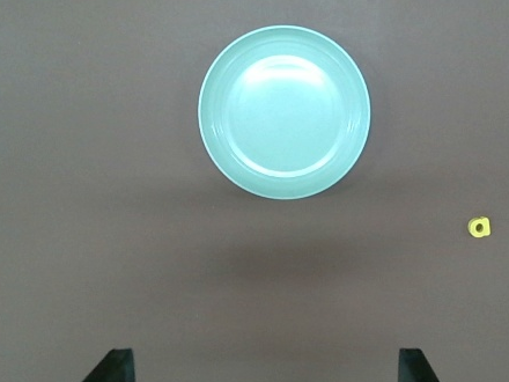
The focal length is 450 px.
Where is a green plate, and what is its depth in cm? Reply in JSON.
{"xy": [283, 105], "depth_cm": 52.8}
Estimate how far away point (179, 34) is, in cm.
51.6
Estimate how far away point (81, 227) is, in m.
0.562
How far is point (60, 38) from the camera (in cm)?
51.5
